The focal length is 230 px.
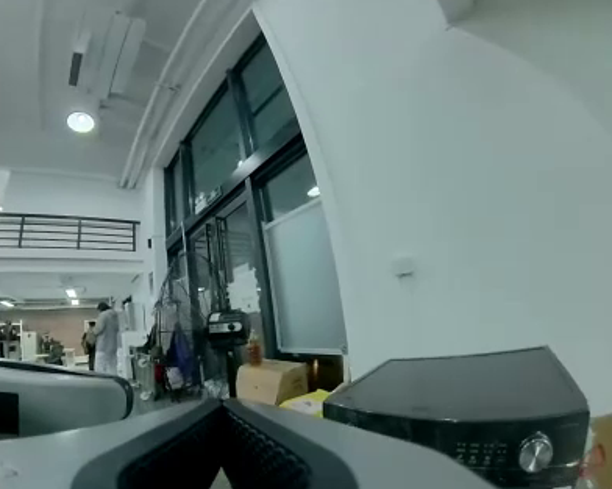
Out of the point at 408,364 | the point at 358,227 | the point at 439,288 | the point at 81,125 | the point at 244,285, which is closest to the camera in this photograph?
the point at 408,364

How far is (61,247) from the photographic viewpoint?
3.059m

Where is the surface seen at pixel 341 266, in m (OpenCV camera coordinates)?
(0.202, 0.122, 1.408)

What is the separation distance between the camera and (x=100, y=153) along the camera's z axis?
378.1 cm

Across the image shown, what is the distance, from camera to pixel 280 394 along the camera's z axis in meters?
1.357

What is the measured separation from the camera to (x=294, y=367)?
1.540 metres

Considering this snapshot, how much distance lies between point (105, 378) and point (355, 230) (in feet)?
4.543

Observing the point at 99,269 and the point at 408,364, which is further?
the point at 99,269

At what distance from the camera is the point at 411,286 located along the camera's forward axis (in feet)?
3.843

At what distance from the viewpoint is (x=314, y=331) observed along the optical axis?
1876 mm

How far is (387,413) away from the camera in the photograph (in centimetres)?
44.3

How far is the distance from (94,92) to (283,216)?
3.999 m

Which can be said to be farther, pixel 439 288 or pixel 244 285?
pixel 244 285

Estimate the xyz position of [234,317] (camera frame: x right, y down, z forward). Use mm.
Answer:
(-308, 328, 995)

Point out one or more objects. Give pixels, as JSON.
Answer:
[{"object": "machine", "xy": [464, 414]}]

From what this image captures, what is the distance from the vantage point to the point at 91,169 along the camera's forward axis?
3.927 meters

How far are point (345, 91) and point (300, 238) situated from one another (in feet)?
3.751

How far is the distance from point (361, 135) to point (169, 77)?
332.1 centimetres
